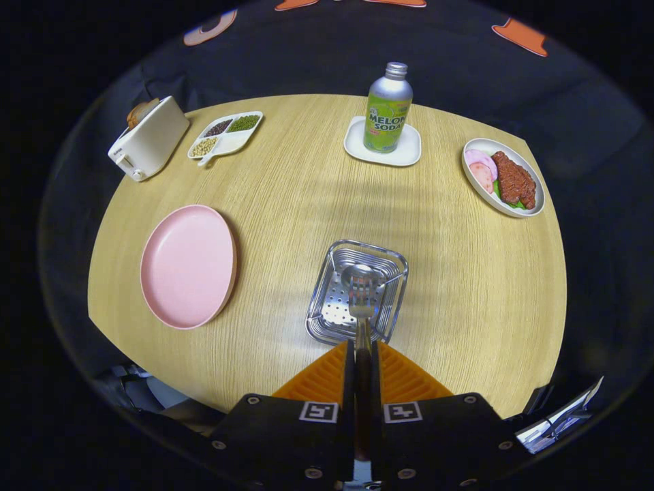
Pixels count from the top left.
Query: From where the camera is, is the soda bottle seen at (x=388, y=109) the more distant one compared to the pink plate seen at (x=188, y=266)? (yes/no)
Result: No.
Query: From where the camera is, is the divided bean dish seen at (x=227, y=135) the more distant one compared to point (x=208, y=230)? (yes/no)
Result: Yes.
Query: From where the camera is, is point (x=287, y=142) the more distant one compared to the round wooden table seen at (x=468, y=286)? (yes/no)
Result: Yes.
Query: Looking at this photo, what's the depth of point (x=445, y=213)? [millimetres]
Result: Around 308mm.
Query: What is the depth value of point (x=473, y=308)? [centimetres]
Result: Around 25.5cm.
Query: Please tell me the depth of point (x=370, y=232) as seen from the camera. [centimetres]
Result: Around 31.0cm.
